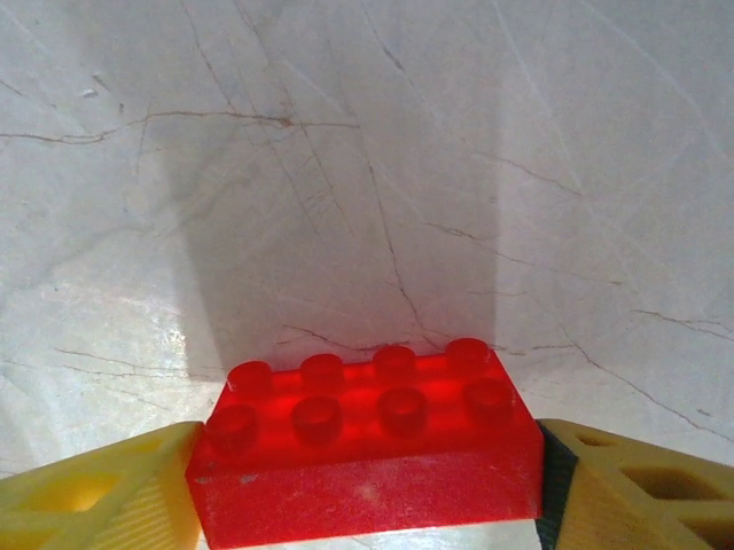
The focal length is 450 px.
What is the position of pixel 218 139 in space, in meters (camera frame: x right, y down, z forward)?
(-0.028, -0.027, 0.088)

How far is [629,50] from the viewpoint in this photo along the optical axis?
0.084 metres

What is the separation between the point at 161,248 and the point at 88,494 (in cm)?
4.8

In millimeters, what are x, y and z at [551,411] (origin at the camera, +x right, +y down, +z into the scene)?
(48, 34, 114)

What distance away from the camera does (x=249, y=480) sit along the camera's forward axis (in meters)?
0.078

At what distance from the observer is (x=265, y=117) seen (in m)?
0.086

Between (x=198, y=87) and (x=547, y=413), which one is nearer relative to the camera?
(x=198, y=87)

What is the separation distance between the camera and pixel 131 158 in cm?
8.8

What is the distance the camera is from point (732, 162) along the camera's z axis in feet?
0.301

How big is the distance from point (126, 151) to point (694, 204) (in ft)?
0.386

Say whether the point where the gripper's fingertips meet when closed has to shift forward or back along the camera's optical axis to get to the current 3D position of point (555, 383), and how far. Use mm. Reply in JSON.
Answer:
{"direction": "forward", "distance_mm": 18}

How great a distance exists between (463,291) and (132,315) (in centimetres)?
7.5

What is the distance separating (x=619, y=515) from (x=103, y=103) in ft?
0.359

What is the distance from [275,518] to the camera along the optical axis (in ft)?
0.265

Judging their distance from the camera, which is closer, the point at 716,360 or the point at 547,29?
the point at 547,29

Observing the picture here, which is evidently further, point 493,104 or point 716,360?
point 716,360

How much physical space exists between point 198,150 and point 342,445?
0.062m

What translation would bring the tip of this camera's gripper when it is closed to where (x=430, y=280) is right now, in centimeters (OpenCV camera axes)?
(1.4, -3.4, 0.7)

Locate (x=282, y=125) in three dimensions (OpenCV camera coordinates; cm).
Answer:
(-1.5, -2.9, 8.7)

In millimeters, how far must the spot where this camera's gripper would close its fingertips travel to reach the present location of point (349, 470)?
16

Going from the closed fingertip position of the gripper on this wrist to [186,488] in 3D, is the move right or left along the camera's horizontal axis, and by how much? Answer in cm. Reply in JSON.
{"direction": "left", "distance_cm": 3.3}

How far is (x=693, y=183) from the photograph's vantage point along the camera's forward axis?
0.093m

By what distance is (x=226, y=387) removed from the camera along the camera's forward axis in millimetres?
97

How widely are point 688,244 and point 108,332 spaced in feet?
0.431

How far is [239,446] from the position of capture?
8.1cm
